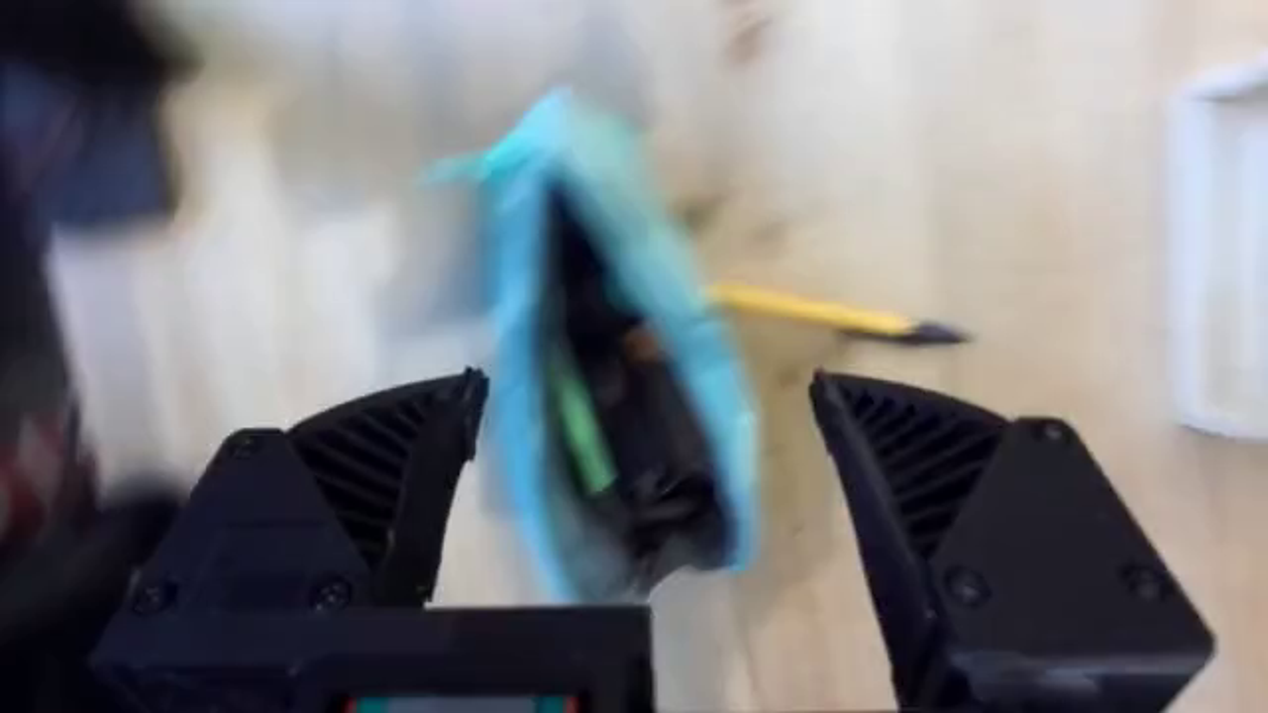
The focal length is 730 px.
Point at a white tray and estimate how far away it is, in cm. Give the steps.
Position in the image: (1229, 246)
Edges: (1216, 72), (1216, 434)
Span in pixels = 434 − 72 = 362 px
Physical span ≈ 18.7 cm
Depth = focal length × physical span ÷ span in pixels = 730 × 18.7 ÷ 362 = 37.7 cm
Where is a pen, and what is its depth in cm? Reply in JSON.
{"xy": [833, 313], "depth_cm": 37.9}
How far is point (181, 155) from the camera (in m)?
0.373
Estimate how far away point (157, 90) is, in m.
0.367
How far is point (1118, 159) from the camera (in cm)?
37.7
